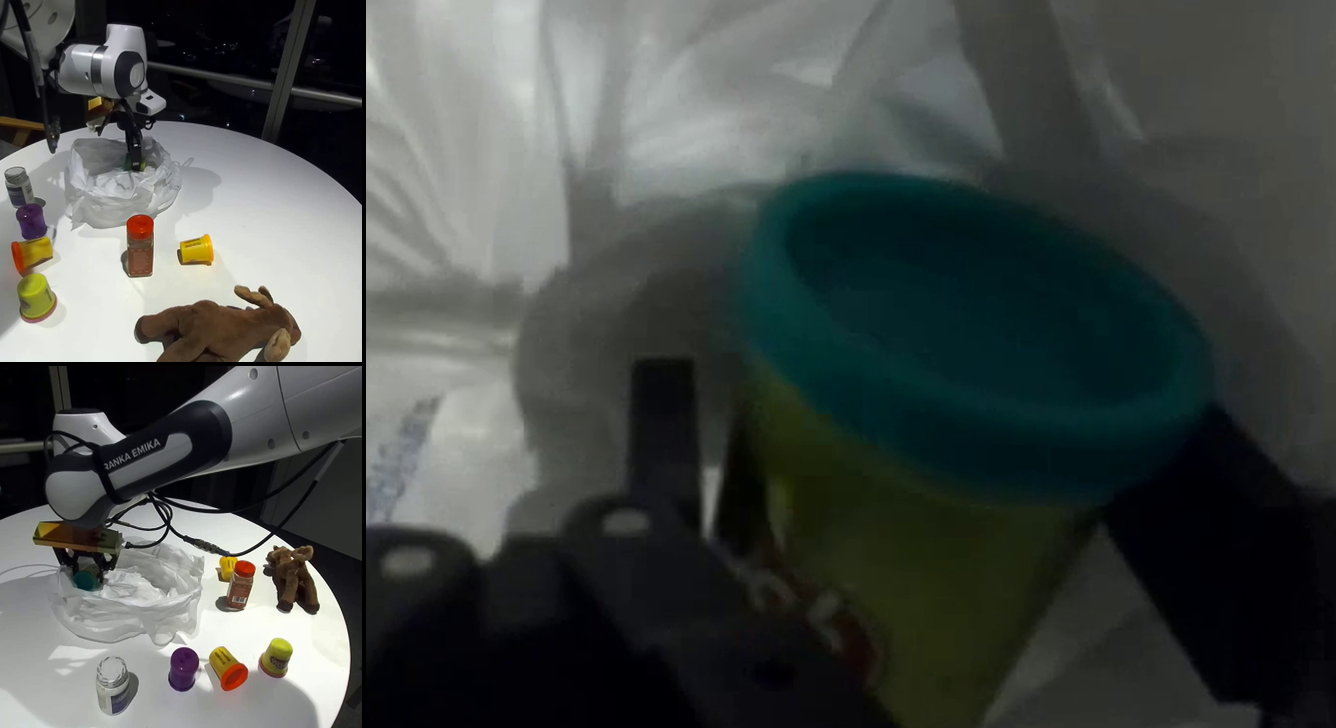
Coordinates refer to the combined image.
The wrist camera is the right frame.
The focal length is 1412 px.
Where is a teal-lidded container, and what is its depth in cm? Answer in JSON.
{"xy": [965, 361], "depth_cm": 15.0}
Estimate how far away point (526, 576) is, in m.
0.124
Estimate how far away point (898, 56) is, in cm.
16.0
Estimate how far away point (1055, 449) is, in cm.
13.4
